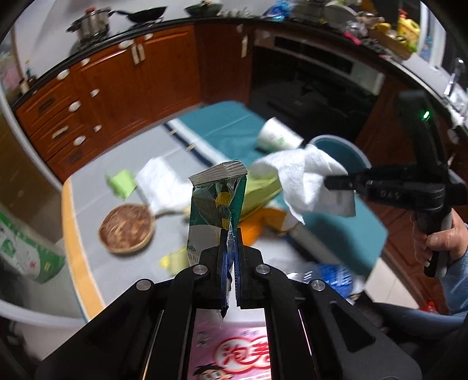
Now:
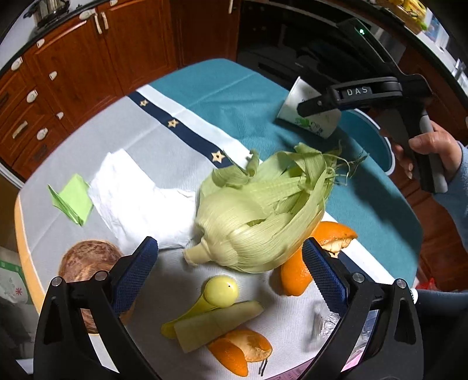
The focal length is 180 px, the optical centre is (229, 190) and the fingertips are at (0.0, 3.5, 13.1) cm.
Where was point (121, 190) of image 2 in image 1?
[158, 177]
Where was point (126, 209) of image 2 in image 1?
[159, 187]
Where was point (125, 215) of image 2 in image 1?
[159, 192]
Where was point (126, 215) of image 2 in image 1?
[159, 192]
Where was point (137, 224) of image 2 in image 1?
[165, 197]
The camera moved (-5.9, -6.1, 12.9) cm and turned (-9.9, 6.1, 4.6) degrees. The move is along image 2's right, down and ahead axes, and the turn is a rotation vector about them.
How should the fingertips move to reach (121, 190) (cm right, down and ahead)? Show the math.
In image 1: (158, 177)
Lens distortion: significant, but it mostly cancels in the depth
Corrected for the turn = (158, 177) rotated by (9.9, -6.1, -4.6) degrees = (130, 151)
Disparity in y = 151 - 190 = -39 px
Pixels from centre = 151 - 190 = -39 px
Depth = (focal length · move down - pixels from centre · move ahead) / disparity = (180 · (-6.1) - (-39) · 12.9) / (-39) = (-1098 - (-503.1)) / (-39) = -594.9 / (-39) = 15.3 cm
Right of the camera ≈ -10.5 cm
Down from the camera ≈ 0.0 cm
From the fingertips = (right, down, depth) - fingertips = (-10.5, 0.0, 15.3) - (0.0, 3.5, 13.1) = (-10.5, -3.5, 2.2) cm
Would the fingertips close on that exact spot? no
